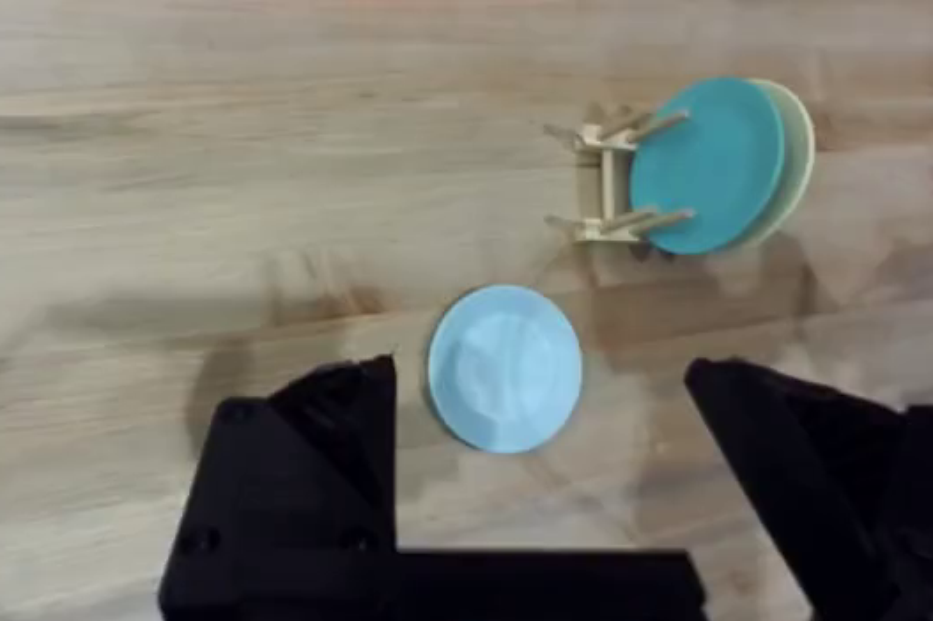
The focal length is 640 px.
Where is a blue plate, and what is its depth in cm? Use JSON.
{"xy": [505, 356], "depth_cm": 44.4}
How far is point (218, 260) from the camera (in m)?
0.397
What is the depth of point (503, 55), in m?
0.464
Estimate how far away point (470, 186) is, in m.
0.449
